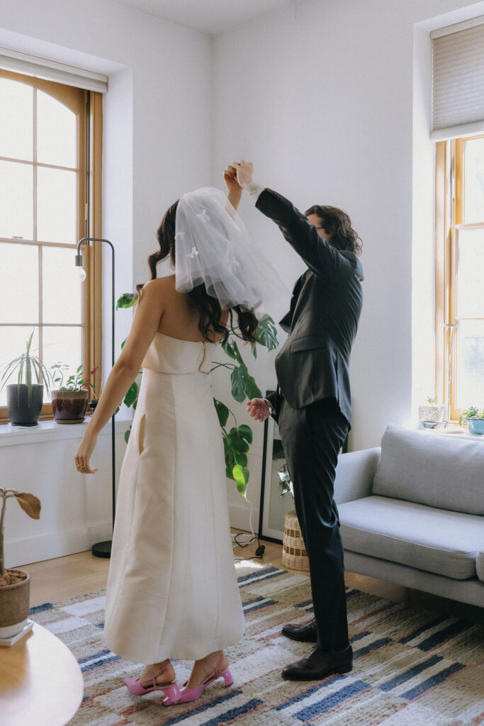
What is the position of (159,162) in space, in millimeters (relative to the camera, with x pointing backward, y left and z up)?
(-4156, 506, 1225)

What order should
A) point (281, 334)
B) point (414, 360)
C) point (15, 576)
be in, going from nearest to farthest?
point (15, 576)
point (414, 360)
point (281, 334)

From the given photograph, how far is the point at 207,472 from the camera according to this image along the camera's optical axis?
2156 mm

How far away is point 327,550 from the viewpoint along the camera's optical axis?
2318 mm

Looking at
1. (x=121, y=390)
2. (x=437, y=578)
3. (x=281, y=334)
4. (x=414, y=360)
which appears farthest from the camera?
(x=281, y=334)

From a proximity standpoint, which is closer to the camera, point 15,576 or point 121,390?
point 15,576

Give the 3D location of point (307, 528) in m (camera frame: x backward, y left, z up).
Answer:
(-2.33, -0.22, -0.57)

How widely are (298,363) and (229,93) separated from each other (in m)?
2.71

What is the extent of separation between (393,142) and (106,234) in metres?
1.79

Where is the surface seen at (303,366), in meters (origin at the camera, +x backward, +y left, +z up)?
(-2.31, -0.21, -0.01)

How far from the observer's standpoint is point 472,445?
9.99ft

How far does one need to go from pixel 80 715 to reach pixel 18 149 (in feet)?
9.78

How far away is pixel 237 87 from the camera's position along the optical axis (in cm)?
434

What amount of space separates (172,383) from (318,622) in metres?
0.98

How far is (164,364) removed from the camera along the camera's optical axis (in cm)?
210

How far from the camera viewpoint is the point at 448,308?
3.65 metres

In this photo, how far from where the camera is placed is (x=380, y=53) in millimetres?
3574

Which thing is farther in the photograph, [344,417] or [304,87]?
[304,87]

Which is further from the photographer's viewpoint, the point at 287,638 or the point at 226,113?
the point at 226,113

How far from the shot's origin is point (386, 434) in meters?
3.35

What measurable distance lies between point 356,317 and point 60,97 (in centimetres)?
263

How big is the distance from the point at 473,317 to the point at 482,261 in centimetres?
29

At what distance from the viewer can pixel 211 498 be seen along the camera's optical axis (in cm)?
217
